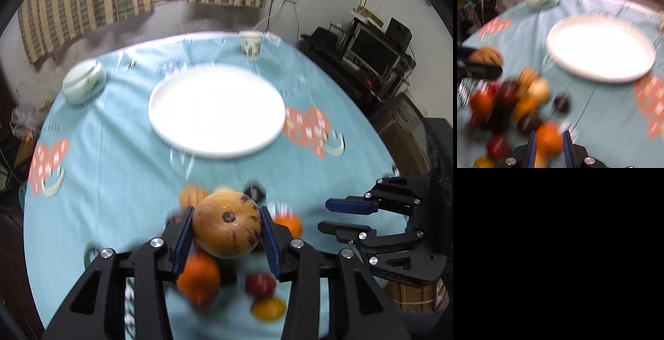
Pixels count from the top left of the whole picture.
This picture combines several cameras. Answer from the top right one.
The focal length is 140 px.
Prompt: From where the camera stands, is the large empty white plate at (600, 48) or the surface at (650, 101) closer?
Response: The surface at (650, 101), by the look of it.

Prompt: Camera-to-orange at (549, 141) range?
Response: 16.2cm or so.

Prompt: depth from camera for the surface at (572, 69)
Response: About 24.2cm.

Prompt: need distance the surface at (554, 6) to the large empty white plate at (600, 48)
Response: Approximately 33.7cm.

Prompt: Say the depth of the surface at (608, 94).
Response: The camera is 23.6cm from the surface at (608, 94).

